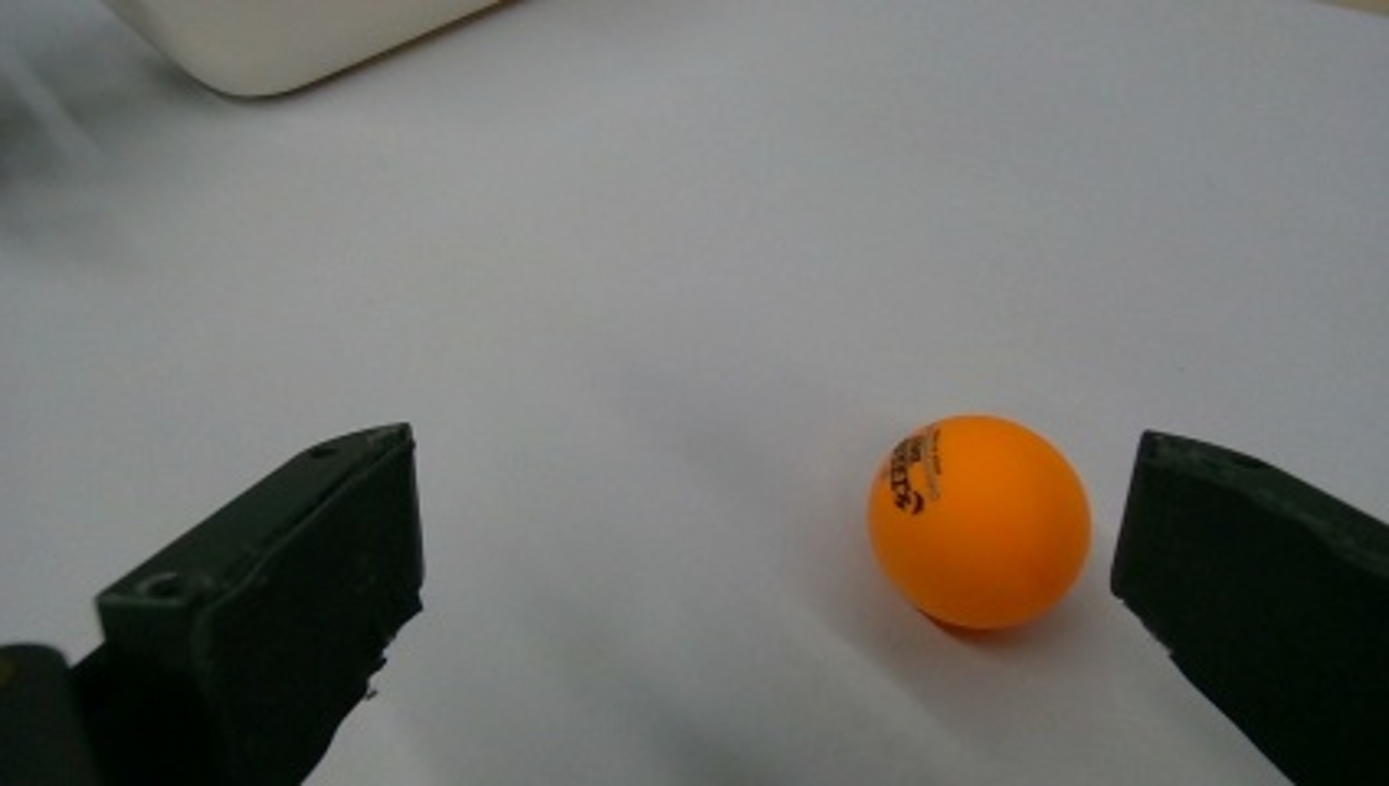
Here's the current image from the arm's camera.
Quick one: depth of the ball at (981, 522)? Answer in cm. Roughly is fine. 12
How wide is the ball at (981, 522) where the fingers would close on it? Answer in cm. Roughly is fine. 4
